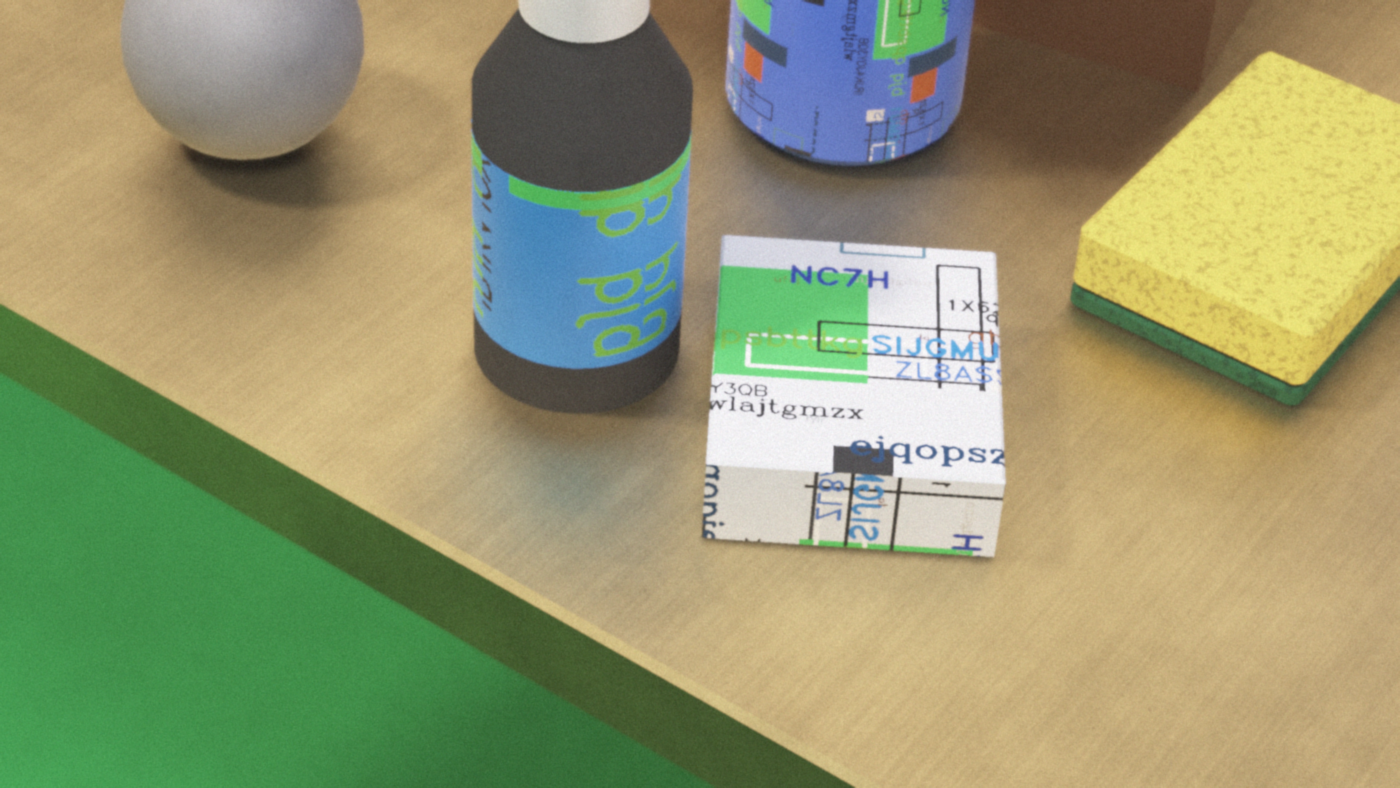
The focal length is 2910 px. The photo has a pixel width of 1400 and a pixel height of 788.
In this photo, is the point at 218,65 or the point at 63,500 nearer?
the point at 218,65

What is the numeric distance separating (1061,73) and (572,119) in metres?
0.22

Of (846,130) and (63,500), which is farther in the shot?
(63,500)

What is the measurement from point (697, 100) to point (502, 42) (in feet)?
0.50

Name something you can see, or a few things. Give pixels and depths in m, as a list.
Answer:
- box (855, 397): 0.688 m

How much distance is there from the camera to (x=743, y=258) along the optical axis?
725 mm

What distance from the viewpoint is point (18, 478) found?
164.8cm

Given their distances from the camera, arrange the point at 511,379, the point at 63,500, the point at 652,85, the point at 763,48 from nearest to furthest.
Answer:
the point at 652,85, the point at 511,379, the point at 763,48, the point at 63,500

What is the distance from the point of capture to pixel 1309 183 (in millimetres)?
758

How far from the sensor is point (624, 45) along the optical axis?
0.66m

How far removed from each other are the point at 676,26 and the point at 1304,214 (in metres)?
0.20

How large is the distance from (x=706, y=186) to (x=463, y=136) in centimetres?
6.9

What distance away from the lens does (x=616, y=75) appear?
0.66 meters

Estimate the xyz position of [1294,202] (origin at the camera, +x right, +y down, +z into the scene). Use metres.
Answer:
(0.153, -0.049, 0.752)

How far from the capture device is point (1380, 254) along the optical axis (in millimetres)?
738

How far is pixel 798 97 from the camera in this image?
2.555ft

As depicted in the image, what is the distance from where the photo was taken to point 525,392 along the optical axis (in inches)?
28.21

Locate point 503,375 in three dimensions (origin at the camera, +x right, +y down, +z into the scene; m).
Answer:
(-0.048, -0.005, 0.718)
